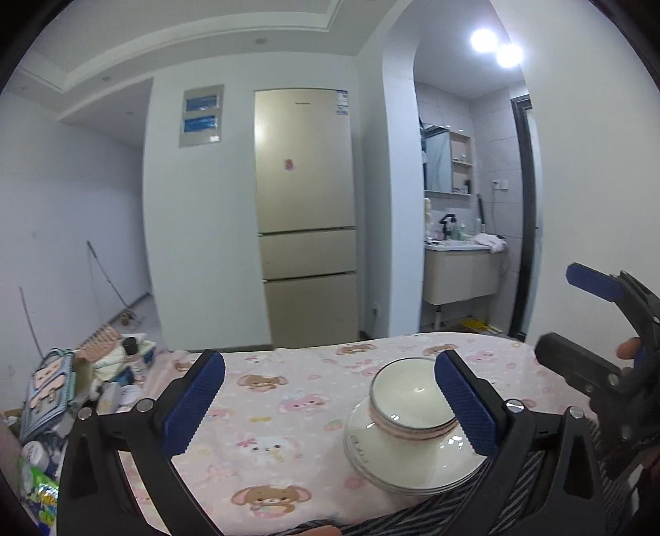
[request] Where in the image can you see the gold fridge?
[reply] 305,215
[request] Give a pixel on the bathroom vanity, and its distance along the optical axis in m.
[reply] 462,268, 1.7 m
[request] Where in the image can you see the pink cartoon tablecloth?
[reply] 281,396
